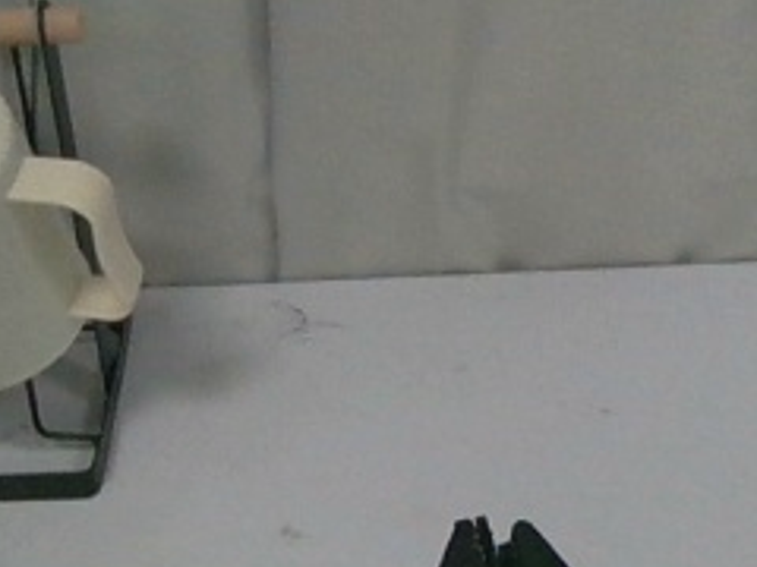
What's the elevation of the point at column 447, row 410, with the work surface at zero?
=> approx. 0.0 in
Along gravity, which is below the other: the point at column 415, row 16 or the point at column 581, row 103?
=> the point at column 581, row 103
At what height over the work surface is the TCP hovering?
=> approx. 10.4 in
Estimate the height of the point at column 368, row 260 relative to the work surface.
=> approx. 0.6 in
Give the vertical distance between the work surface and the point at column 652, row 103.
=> approx. 4.0 in
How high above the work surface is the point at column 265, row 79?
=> approx. 4.8 in
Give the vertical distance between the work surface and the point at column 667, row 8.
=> approx. 5.9 in
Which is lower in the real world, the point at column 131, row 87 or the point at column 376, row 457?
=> the point at column 376, row 457
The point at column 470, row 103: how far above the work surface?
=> approx. 4.2 in
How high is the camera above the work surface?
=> approx. 13.2 in
